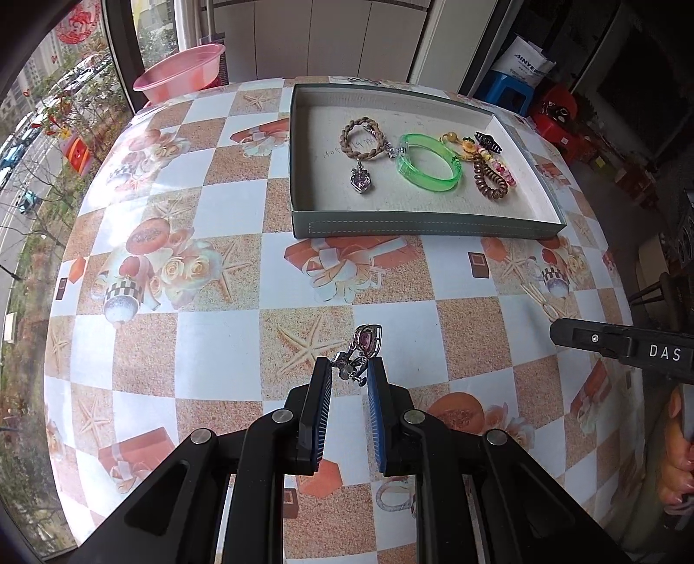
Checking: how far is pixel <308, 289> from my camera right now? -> about 7.6 in
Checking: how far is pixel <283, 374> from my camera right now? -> about 6.6 in
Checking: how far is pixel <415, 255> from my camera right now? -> about 8.4 in
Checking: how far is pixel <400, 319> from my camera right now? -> about 7.6 in
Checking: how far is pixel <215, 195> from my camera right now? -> about 8.3 in
